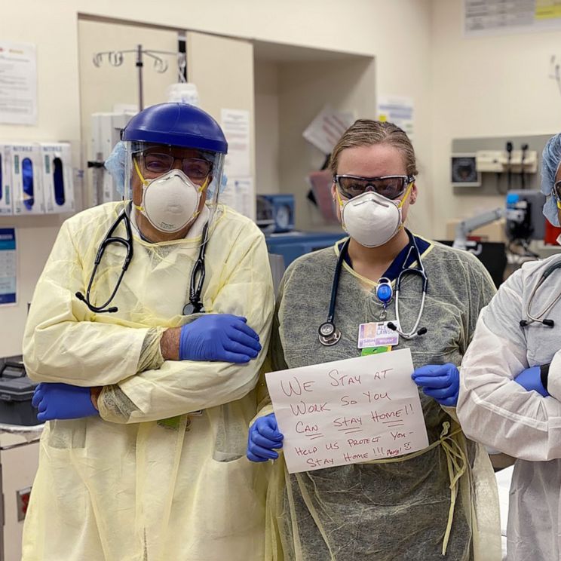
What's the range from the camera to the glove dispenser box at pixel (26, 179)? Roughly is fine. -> ~13 feet
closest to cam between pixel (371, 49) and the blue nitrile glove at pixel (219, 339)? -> The blue nitrile glove at pixel (219, 339)
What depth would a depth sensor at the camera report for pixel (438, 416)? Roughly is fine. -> ~8 feet
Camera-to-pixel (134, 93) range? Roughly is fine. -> ~15 feet
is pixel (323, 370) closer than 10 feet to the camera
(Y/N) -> Y
